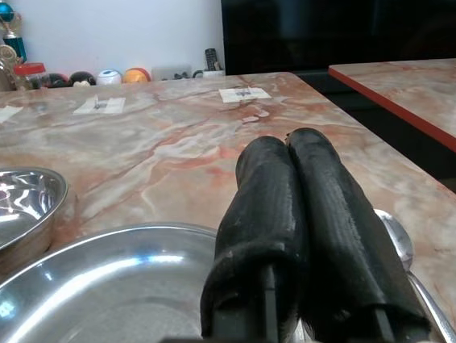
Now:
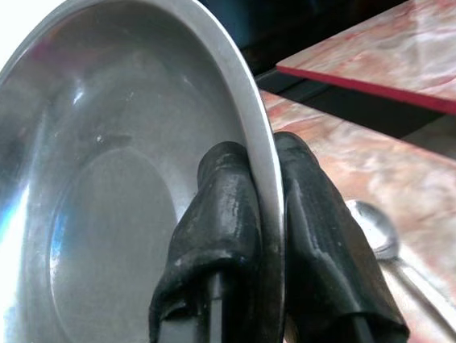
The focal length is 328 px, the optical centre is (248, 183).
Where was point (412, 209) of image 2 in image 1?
[431, 238]
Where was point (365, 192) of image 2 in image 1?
[390, 209]
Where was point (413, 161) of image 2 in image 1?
[441, 199]
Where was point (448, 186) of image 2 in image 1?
out of view
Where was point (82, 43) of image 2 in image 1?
out of view
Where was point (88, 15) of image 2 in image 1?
out of view
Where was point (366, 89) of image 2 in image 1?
[411, 121]
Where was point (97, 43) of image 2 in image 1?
out of view
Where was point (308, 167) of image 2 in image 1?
on the gripper
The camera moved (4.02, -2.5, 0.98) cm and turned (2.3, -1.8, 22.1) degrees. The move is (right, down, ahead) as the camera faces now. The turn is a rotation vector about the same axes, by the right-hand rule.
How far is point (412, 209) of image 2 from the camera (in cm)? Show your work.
Same point in image 1: (431, 238)
Lens distortion: small
Without the rotation = (431, 238) rotated by (-2.3, 1.8, -22.1) degrees = (455, 176)
Shift in x = 455 - 412 = 43 px
Pixels from centre = 455 - 248 = 207 px
Depth = (focal length · move right - pixels from centre · move ahead) / shift = (328 · 4.02 - 207 · 0.98) / 43 = (1318.56 - 202.86) / 43 = 1115.7 / 43 = 25.9 cm
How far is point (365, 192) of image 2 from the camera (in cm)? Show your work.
Same point in image 1: (390, 209)
Lens distortion: small
Without the rotation = (390, 209) rotated by (-2.3, 1.8, -22.1) degrees = (404, 164)
Shift in x = 404 - 365 = 39 px
Pixels from centre = 404 - 248 = 156 px
Depth = (focal length · move right - pixels from centre · move ahead) / shift = (328 · 4.02 - 156 · 0.98) / 39 = (1318.56 - 152.88) / 39 = 1165.68 / 39 = 29.9 cm
